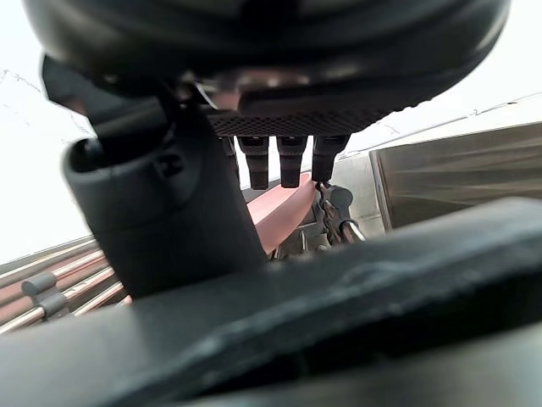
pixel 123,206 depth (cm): 4.9
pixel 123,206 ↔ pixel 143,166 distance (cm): 0.9
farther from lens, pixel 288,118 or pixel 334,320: pixel 288,118
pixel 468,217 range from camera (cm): 6.1
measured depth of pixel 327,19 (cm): 4.3
